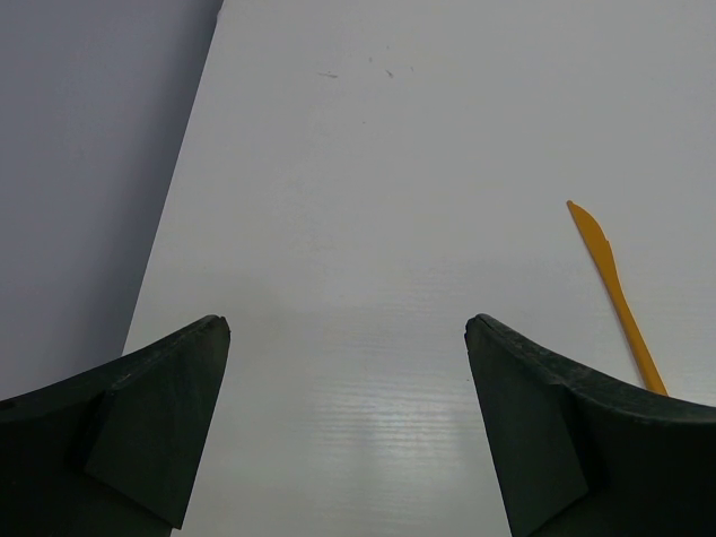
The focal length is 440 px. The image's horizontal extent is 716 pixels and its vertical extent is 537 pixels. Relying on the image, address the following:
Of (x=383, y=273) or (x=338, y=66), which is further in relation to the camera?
(x=338, y=66)

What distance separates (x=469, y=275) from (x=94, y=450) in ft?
0.809

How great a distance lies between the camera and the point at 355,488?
0.249 metres

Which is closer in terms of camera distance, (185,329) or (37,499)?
(37,499)

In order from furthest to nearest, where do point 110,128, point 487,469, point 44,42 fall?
point 110,128
point 44,42
point 487,469

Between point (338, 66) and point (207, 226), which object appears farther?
point (338, 66)

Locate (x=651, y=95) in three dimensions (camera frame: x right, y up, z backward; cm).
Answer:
(21.9, 12.9, -32.6)

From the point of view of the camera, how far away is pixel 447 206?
31.6 centimetres

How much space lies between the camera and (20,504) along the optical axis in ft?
0.208

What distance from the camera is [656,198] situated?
0.291m

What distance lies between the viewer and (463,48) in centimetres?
37.9

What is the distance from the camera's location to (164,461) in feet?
0.345

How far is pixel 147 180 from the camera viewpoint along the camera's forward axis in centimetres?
37.8

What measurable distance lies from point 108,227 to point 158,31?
0.630ft

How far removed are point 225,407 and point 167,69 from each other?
0.317 meters

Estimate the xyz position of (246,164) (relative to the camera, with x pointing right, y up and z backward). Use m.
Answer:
(-0.092, 0.086, -0.366)

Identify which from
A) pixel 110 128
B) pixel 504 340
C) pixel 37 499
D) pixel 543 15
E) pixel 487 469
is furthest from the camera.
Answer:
pixel 543 15

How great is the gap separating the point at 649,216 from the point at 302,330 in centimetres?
24.2

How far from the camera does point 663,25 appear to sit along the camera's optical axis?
1.152 ft

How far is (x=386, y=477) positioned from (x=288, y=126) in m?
0.281

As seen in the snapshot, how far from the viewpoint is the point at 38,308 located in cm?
28.3

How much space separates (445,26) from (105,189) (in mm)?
318

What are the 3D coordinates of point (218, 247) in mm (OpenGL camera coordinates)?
(-106, 16, -336)
